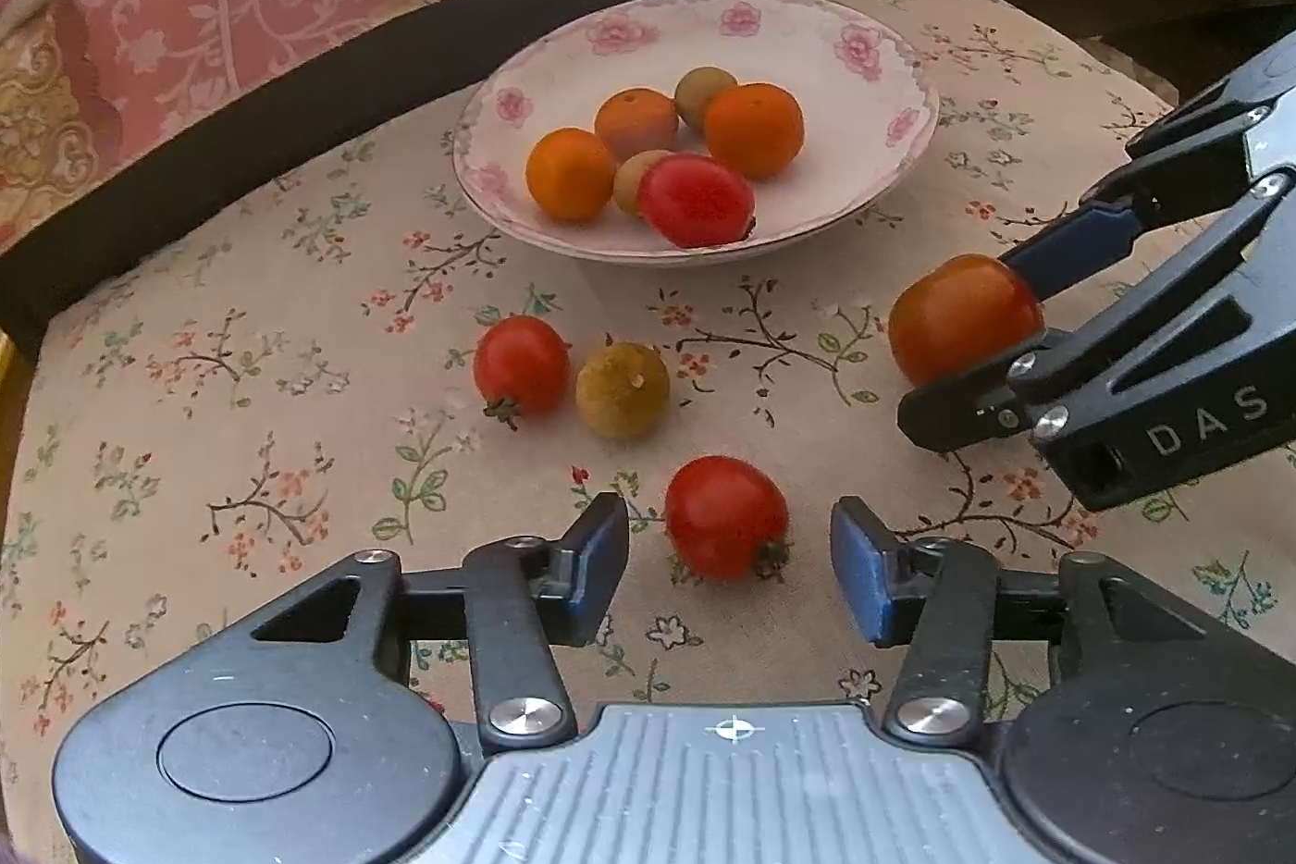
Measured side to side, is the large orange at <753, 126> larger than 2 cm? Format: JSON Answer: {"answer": true}
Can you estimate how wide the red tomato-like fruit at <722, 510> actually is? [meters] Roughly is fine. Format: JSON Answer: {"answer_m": 0.03}
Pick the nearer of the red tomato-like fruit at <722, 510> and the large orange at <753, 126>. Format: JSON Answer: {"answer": "red tomato-like fruit"}
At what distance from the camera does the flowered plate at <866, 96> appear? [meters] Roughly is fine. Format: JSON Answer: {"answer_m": 0.26}
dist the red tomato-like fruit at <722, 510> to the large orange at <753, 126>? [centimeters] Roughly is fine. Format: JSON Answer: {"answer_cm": 14}
